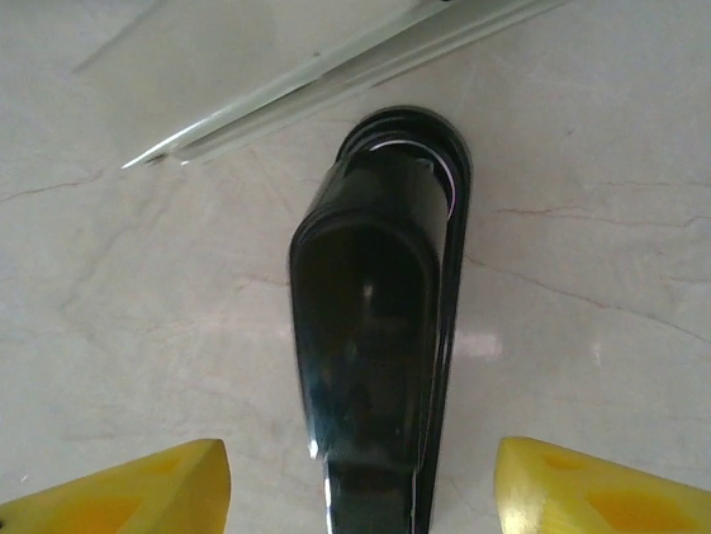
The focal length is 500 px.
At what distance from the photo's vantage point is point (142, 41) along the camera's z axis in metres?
0.10

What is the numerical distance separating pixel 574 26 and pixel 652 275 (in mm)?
68

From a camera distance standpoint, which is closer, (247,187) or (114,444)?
(247,187)

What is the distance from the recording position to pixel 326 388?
100 mm

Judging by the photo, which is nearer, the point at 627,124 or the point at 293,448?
the point at 627,124

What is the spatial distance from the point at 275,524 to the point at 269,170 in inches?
5.70

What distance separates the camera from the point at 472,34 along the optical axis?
0.399ft

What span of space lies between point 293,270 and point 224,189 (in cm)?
7.1

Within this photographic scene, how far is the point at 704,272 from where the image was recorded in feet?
0.43

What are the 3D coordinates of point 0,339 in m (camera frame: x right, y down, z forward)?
(-0.138, 0.028, 0.190)

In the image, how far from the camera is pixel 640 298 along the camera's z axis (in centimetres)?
13.8

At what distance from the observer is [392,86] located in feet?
0.42

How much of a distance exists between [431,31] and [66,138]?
11.3cm

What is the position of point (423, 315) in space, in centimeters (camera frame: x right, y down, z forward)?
(1.2, 0.8, 8.7)

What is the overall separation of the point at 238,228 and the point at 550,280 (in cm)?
9.3

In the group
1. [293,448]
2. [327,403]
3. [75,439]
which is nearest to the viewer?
[327,403]

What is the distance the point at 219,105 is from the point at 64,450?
0.18 metres

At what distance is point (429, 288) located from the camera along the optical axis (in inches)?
3.34

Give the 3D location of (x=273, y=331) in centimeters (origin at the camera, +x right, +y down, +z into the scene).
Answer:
(-2.7, 2.2, 16.5)

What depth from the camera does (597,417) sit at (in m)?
0.15

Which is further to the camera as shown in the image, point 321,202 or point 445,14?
point 445,14

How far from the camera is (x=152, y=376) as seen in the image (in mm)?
183

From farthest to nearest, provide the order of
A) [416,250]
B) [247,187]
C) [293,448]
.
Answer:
[293,448] > [247,187] > [416,250]
